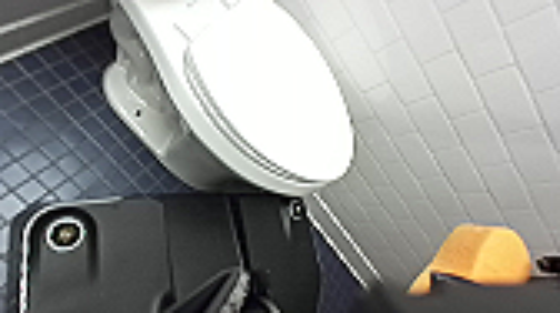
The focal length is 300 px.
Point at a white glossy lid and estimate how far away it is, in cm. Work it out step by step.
Pixel: (258, 64)
Edge pixels: (220, 25), (334, 177)
Span in pixels = sqrt((334 - 220)**2 + (177 - 25)**2) = 190 px
True span ~ 40.4 cm
Depth = focal length * true span / span in pixels = 300 * 40.4 / 190 = 63.8 cm
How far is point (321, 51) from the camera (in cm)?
79.6
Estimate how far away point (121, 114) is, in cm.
87.8
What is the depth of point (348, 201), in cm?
105.9
